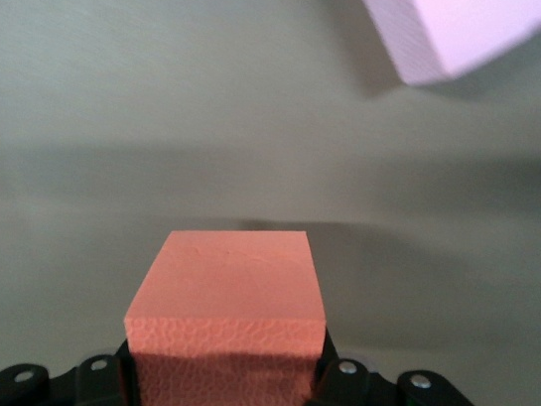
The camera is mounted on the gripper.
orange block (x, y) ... (225, 327)
